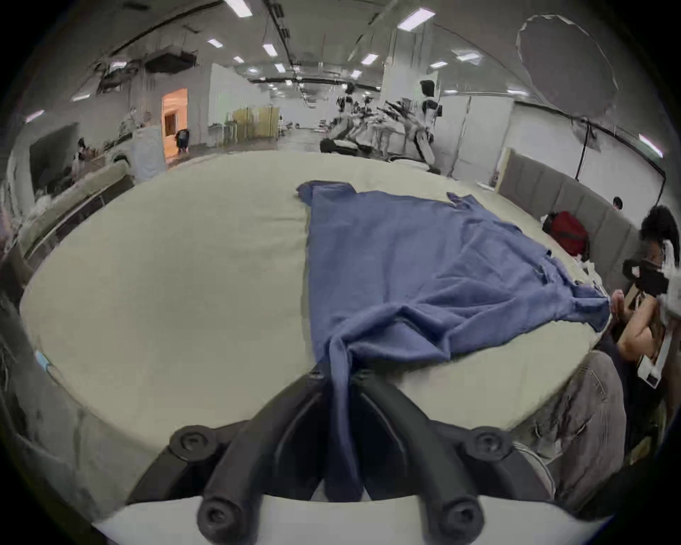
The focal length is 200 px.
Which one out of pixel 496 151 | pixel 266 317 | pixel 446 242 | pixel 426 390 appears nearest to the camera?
pixel 426 390

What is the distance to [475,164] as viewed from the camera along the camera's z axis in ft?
7.690

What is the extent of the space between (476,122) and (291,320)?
3.784 metres

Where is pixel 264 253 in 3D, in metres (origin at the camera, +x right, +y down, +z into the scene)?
(-0.084, -0.022, 0.210)

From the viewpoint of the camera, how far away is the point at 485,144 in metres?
2.060

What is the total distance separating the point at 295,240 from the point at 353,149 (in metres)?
3.819

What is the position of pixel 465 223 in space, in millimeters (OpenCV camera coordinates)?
(251, -100, 350)

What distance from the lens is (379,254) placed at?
0.752 feet

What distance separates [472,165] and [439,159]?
0.955 m

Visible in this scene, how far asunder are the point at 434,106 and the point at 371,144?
2798 millimetres

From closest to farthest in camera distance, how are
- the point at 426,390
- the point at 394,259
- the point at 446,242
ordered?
the point at 426,390 → the point at 394,259 → the point at 446,242

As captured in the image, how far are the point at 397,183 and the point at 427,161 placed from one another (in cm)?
238.2

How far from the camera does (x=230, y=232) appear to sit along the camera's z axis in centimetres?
23.5

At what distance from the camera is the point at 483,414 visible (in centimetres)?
10.1

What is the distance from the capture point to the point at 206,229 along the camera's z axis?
0.238 m

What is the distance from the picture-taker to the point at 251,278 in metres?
0.178

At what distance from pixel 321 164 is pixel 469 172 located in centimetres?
307.1

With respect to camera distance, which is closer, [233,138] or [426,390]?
[426,390]

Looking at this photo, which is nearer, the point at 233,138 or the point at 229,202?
the point at 229,202

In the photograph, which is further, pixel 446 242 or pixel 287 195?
pixel 287 195

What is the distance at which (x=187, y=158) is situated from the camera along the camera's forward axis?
146.49 inches

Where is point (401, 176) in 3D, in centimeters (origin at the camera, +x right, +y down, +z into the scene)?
(22.4, -35.8, 66.8)

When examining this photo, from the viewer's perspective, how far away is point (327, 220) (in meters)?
0.271
